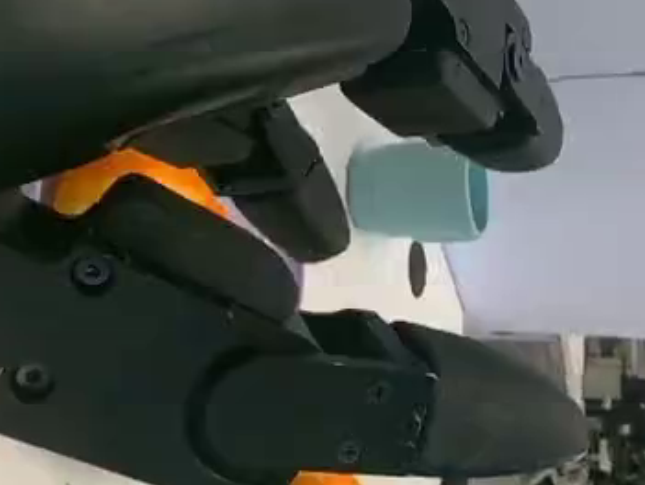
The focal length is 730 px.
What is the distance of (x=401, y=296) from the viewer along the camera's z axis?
2.193ft

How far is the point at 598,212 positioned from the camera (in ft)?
2.19

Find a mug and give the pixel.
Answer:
(416, 191)

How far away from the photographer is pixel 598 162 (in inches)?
24.65

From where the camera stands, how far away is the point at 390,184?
1.760 feet

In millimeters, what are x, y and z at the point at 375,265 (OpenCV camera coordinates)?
(46, 19, 610)

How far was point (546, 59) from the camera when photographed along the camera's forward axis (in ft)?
1.87

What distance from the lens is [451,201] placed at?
1.696 feet

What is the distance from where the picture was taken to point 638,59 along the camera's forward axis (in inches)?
21.20

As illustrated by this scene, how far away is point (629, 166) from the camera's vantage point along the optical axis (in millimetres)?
616
